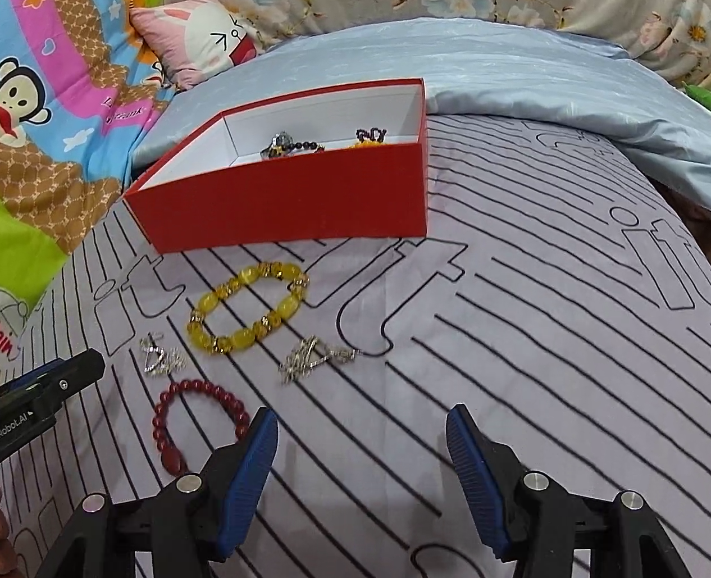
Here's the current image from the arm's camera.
camera-nearest of pixel 646,394 and pixel 580,310: pixel 646,394
pixel 377,428 behind pixel 117,572 (depth): 100 millimeters
farther from camera (pixel 553,255 vs pixel 452,513): pixel 553,255
pixel 532,437 observed depth: 124 millimeters
